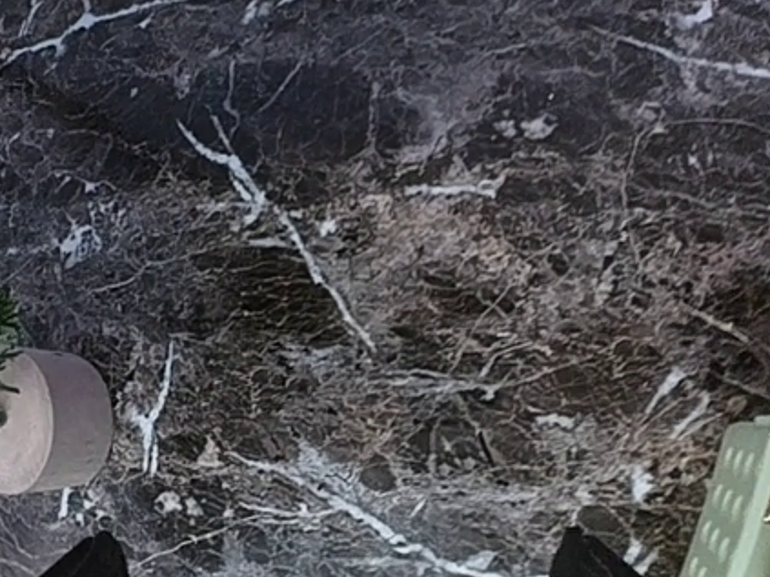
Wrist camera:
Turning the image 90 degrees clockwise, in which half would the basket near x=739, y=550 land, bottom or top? bottom
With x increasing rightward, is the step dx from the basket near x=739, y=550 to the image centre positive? no
